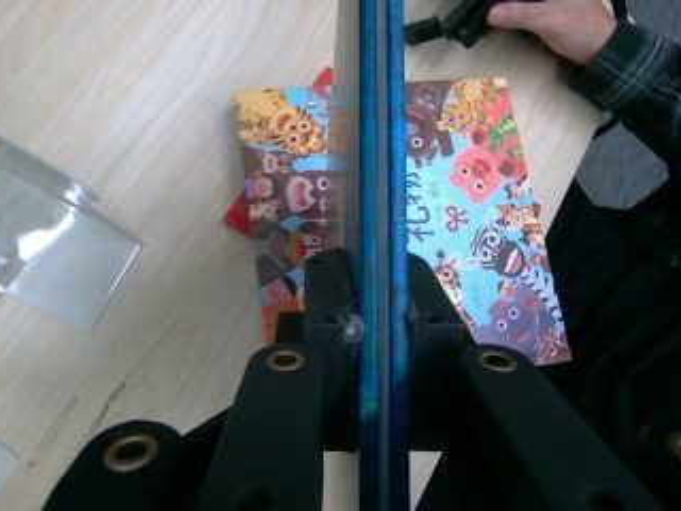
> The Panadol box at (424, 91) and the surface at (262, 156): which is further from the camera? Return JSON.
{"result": null}
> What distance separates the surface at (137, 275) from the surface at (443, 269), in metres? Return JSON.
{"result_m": 0.26}
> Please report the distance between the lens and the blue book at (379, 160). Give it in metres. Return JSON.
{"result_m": 0.08}
